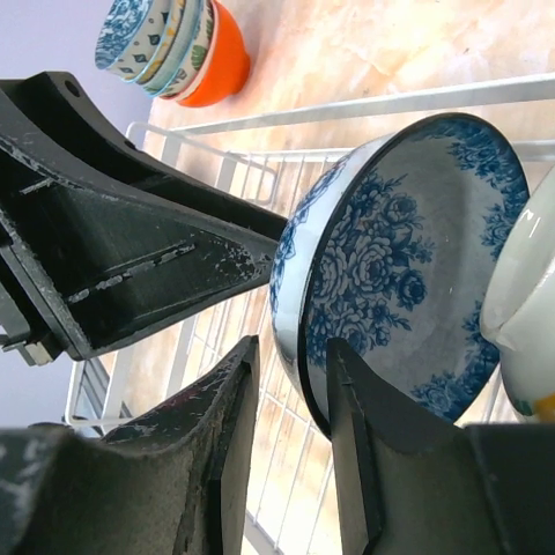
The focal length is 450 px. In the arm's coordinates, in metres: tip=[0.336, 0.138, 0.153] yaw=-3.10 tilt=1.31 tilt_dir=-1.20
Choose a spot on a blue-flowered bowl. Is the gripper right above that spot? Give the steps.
Blue-flowered bowl: at (389, 251)
Going straight down, the gripper lands at: (404, 356)
Gap right in the image ≈ 0.006 m (measured in the arm's xy plane; from this camera angle, the point appears left of the landing spot)
Gap up in the image ≈ 0.040 m
Image right, in the arm's axes = (cos(yaw), sin(yaw)) = (cos(-3.10), sin(-3.10)) = (-0.999, -0.042)
Image up, in the arm's axes = (-sin(yaw), cos(yaw)) = (0.042, -0.999)
Move = gap right × image right + gap up × image up = 0.006 × (-0.999, -0.042) + 0.040 × (0.042, -0.999) = (-0.004, -0.040) m
Goal = tip + move = (0.336, 0.138) + (-0.004, -0.040) = (0.332, 0.098) m
Length of the move = √((-0.004)² + (-0.040)²) = 0.040 m
Lined up (within 0.02 m)? 0.040 ≥ 0.02, so no
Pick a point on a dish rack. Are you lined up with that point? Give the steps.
Dish rack: at (252, 176)
Going straight down, the gripper lands at: (404, 356)
Gap right in the image ≈ -0.242 m
Gap up in the image ≈ 0.212 m
Image right, in the arm's axes = (cos(yaw), sin(yaw)) = (cos(-3.10), sin(-3.10)) = (-0.999, -0.042)
Image up, in the arm's axes = (-sin(yaw), cos(yaw)) = (0.042, -0.999)
Move = gap right × image right + gap up × image up = -0.242 × (-0.999, -0.042) + 0.212 × (0.042, -0.999) = (0.251, -0.202) m
Goal = tip + move = (0.336, 0.138) + (0.251, -0.202) = (0.587, -0.064) m
Length of the move = √(0.251² + (-0.202)²) = 0.322 m
Lined up (within 0.02 m)? 0.322 ≥ 0.02, so no
